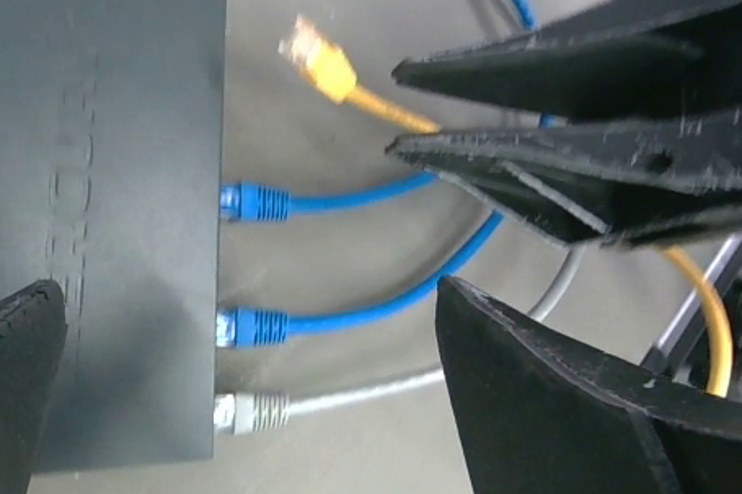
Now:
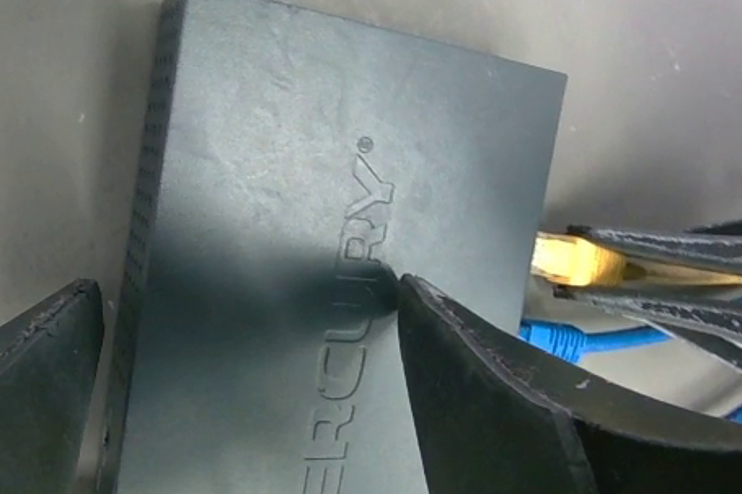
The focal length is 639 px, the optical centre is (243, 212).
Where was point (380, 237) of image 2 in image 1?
[92, 91]
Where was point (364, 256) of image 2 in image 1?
[80, 106]
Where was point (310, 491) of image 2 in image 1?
hidden
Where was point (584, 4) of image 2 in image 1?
out of view
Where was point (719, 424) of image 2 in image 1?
on the gripper
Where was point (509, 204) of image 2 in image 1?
[195, 76]
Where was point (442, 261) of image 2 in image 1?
[146, 115]
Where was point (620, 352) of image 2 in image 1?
[338, 230]
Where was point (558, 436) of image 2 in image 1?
on the gripper
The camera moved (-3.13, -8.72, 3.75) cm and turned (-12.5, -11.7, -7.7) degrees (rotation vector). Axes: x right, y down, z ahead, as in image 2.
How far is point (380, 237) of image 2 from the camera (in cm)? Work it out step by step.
Same point in image 1: (92, 91)
Lens distortion: small
With the camera's turn undone = (92, 91) rotated by (12.5, 11.7, 7.7) degrees = (247, -69)
Parallax in y = -69 - 237 = -306 px
Pixels from centre = -69 - 212 = -281 px
Depth = (focal length * move down - pixels from centre * move ahead) / parallax = (639 * (-8.72) - (-281) * 3.75) / (-306) = (-5572.08 - (-1053.75)) / (-306) = -4518.33 / (-306) = 14.8 cm
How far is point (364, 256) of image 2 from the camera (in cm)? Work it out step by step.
Same point in image 1: (80, 106)
Lens distortion: small
With the camera's turn undone = (80, 106) rotated by (12.5, 11.7, 7.7) degrees = (234, -53)
Parallax in y = -53 - 256 = -309 px
Pixels from centre = -53 - 212 = -265 px
Depth = (focal length * move down - pixels from centre * move ahead) / parallax = (639 * (-8.72) - (-265) * 3.75) / (-309) = (-5572.08 - (-993.75)) / (-309) = -4578.33 / (-309) = 14.8 cm
